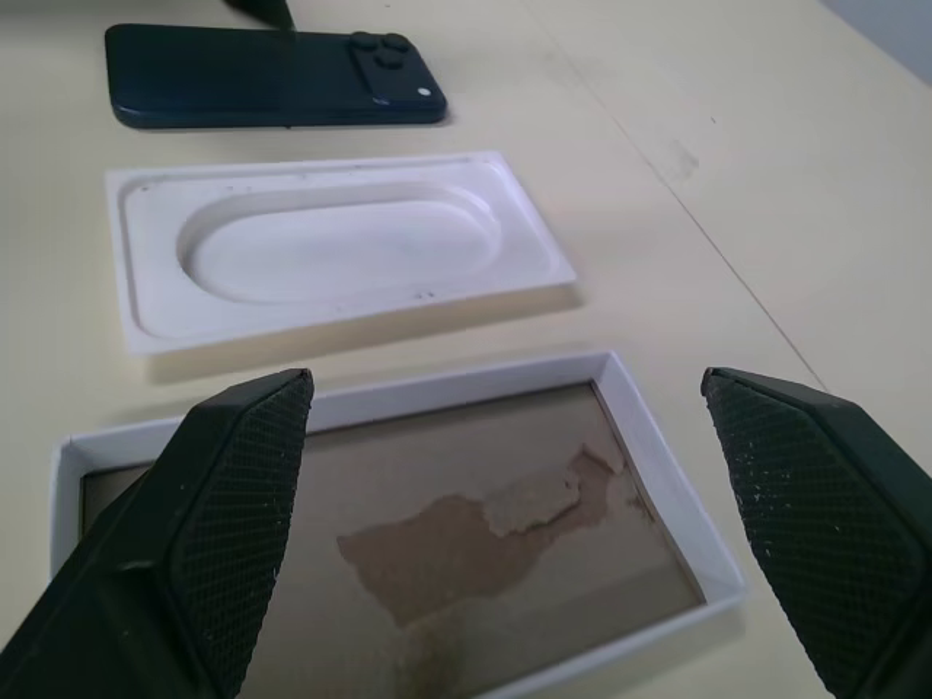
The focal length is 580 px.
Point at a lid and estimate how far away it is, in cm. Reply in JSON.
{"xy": [833, 498], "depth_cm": 6.8}
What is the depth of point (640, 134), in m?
0.36
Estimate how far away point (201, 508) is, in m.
0.06
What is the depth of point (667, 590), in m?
0.18
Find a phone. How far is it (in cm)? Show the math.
Location: (354, 88)
Opposite edges: (108, 77), (431, 77)
Apparent size = 431 - 108 = 323 px
Real size: about 15.7 cm
Distance from the camera = focal length * real size / apparent size = 580 * 15.7 / 323 = 28.2 cm
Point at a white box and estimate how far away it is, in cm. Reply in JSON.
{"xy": [131, 444], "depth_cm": 16.0}
